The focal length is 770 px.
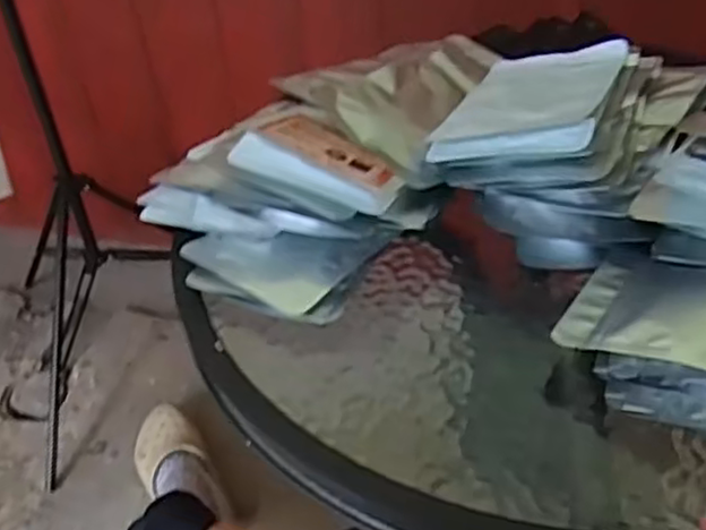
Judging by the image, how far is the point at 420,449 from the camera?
0.447m

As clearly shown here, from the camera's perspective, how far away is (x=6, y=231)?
1780 millimetres

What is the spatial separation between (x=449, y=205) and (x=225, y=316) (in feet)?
0.645

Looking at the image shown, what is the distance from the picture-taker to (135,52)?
145.7cm

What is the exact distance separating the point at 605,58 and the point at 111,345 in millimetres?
1144

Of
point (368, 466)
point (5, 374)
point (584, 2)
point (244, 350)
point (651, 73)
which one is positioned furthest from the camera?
point (5, 374)

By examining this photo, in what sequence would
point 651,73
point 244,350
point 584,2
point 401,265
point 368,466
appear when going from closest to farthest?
point 368,466
point 244,350
point 401,265
point 651,73
point 584,2

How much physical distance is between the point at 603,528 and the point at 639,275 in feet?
0.592

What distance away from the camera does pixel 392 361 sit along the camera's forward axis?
50.3 cm

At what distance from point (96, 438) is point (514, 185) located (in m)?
1.000

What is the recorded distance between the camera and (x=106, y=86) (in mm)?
1492

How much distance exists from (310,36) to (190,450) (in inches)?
29.56

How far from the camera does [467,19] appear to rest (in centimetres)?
124.5

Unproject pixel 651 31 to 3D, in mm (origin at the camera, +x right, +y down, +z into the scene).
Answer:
(446, -349, 1150)

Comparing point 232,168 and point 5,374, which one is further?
point 5,374

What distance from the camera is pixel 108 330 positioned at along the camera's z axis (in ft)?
5.022

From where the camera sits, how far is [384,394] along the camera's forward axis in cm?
48.2

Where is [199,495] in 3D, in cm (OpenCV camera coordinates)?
(-21.2, 31.9, 106.7)

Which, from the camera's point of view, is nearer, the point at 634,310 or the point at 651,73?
the point at 634,310

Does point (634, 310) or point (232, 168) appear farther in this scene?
point (232, 168)

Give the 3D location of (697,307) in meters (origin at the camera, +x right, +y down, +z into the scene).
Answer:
(0.207, 0.025, 0.462)

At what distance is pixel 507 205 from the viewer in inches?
22.53

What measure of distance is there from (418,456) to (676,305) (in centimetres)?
18.5
